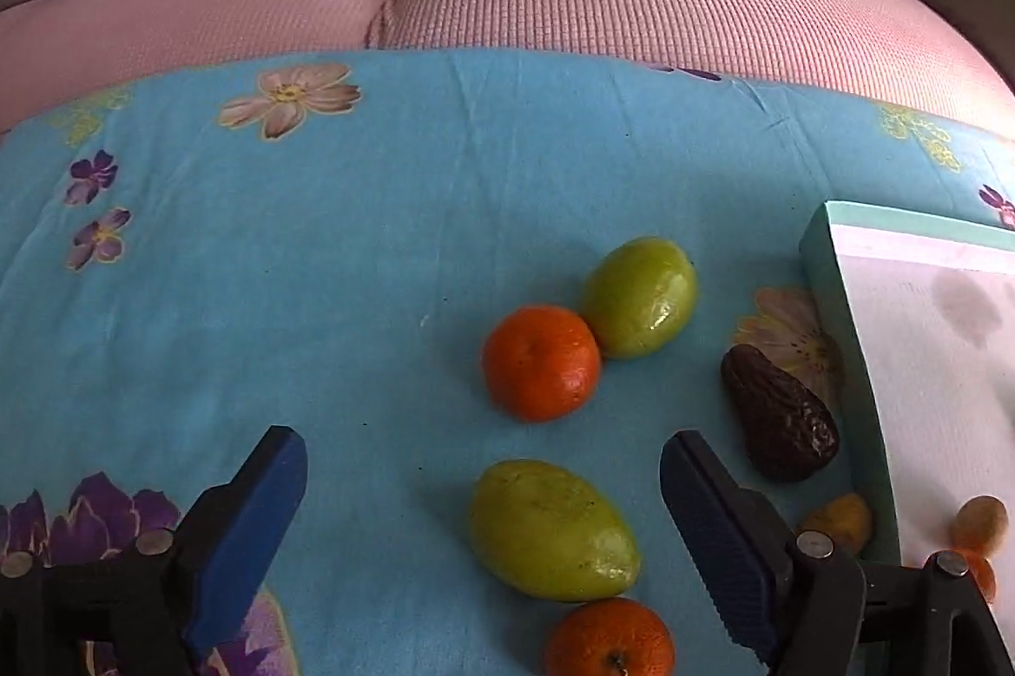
> If the robot grabbed the green fruit at [544, 531] when it meant to grab the dark fruit at [790, 429], did it err to the left or right?
Left
> Shifting the dark fruit at [790, 429] which way, right or left in the camera view, would widen the horizontal gap between it and the orange at [539, 358]?
Right
> Using screen coordinates where y increases downward, is the dy needed to move a cursor from the green fruit at [544, 531] to the orange at [539, 358] positive or negative?
Negative
